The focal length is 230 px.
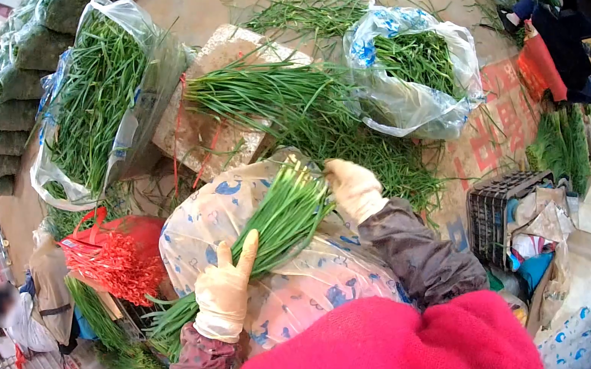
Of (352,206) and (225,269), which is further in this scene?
(352,206)

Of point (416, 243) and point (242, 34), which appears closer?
point (416, 243)

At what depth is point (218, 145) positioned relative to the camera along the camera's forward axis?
585mm

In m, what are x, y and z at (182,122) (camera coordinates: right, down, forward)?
(-0.321, -0.181, 0.592)

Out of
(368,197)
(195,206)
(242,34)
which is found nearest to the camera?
(368,197)

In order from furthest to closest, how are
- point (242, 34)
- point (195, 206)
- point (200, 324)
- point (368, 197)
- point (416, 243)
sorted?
point (242, 34) → point (195, 206) → point (368, 197) → point (416, 243) → point (200, 324)

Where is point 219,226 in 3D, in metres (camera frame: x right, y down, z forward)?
(-0.140, 0.077, 0.408)

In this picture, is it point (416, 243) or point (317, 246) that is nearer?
point (416, 243)

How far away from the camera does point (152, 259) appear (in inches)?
22.24

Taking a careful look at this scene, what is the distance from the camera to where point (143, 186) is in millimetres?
909

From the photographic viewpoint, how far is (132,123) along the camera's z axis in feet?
1.364

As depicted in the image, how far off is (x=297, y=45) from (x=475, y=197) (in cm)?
99.5

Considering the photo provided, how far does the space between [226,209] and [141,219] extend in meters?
0.719

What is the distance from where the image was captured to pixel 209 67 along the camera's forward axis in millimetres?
574

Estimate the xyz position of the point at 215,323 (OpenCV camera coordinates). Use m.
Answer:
(-0.106, 0.187, 0.258)

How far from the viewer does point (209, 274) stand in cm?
29.7

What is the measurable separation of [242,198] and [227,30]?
52.5 cm

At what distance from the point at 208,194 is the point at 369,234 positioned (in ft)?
0.993

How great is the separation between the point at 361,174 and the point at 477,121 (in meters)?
0.917

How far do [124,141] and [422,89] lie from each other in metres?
0.781

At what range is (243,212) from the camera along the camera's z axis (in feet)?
1.341

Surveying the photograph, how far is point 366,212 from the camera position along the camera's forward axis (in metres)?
0.362

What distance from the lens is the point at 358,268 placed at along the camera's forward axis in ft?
1.068
